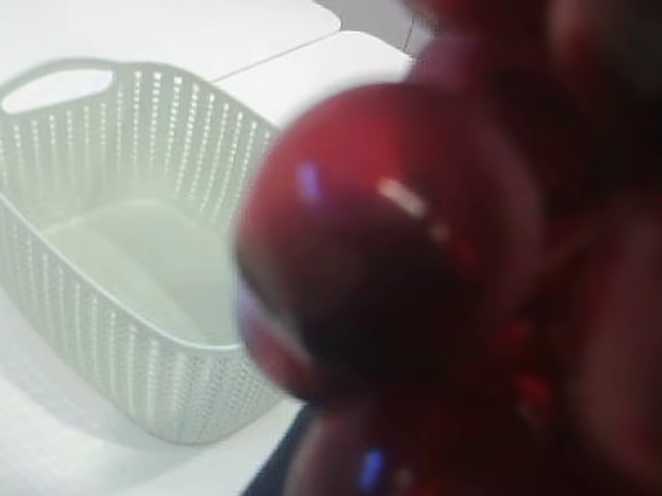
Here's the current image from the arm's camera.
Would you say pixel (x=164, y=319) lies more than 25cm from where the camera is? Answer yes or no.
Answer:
Yes.
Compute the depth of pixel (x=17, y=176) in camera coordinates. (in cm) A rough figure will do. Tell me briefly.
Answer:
The camera sees pixel (x=17, y=176) at a depth of 47cm.
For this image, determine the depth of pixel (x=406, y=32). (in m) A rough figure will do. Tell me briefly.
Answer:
In this image, the depth of pixel (x=406, y=32) is roughly 1.35m.
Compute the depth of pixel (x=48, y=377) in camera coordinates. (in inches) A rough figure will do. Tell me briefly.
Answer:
The z-distance from the camera to pixel (x=48, y=377) is 17in.
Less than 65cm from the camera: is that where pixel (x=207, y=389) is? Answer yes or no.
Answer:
Yes.
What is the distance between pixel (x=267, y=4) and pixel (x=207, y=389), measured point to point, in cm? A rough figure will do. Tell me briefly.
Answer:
A string stretched from pixel (x=267, y=4) to pixel (x=207, y=389) would measure 53cm.
